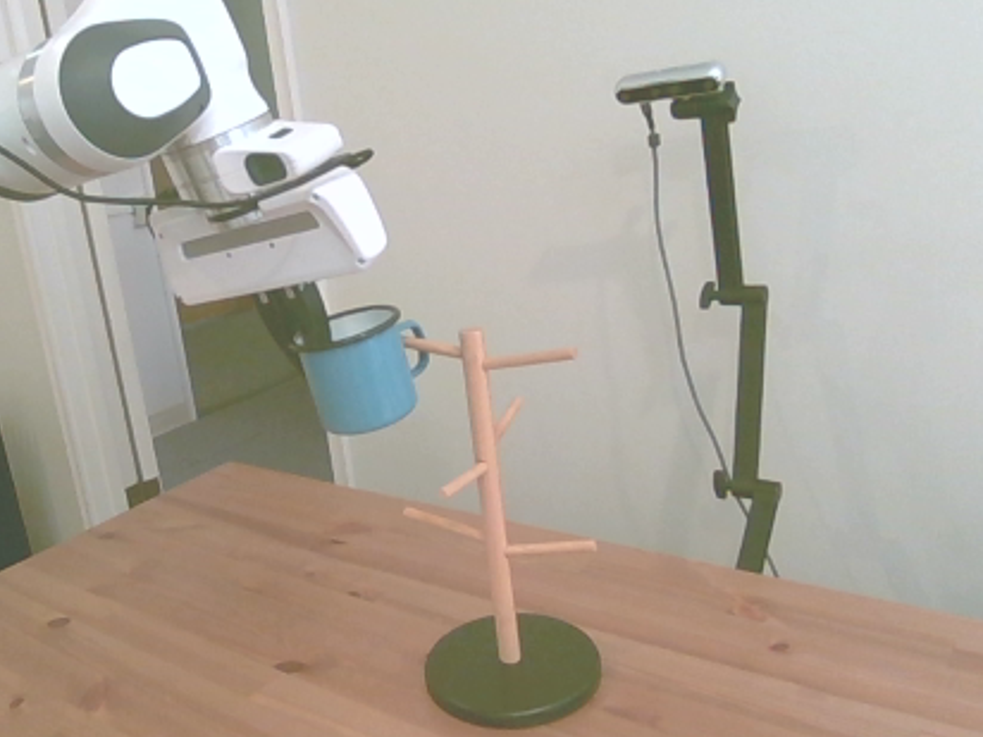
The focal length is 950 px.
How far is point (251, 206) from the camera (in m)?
0.697
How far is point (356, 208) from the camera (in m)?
0.671
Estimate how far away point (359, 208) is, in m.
0.673
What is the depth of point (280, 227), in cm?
70.4
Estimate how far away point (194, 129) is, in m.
0.663
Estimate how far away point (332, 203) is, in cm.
66.0
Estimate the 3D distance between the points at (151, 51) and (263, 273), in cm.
19.2
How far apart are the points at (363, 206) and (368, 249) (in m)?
0.031
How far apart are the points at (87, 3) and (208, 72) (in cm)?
8.8
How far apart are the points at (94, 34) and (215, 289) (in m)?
0.237
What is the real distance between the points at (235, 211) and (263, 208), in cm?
2.1
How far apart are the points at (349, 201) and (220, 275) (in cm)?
14.3
